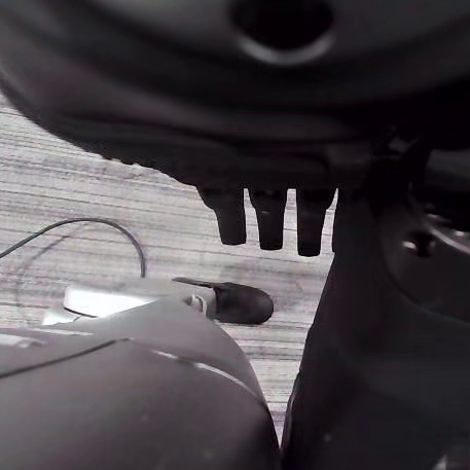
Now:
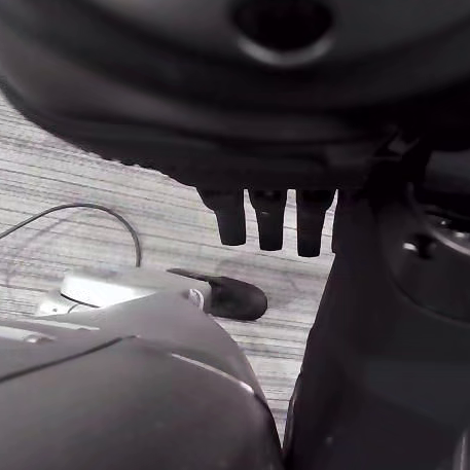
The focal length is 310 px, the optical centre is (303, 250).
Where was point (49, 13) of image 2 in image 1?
on the gripper
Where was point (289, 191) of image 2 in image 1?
on the gripper
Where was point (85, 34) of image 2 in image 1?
on the gripper
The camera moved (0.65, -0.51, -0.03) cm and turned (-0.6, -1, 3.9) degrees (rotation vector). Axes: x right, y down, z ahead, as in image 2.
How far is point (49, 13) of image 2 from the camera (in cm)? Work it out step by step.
Same point in image 1: it moves with the camera, so can't triangulate
Depth by eye ≈ 3.8 cm
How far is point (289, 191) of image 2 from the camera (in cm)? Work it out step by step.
Same point in image 1: it moves with the camera, so can't triangulate
Depth by eye ≈ 10.2 cm
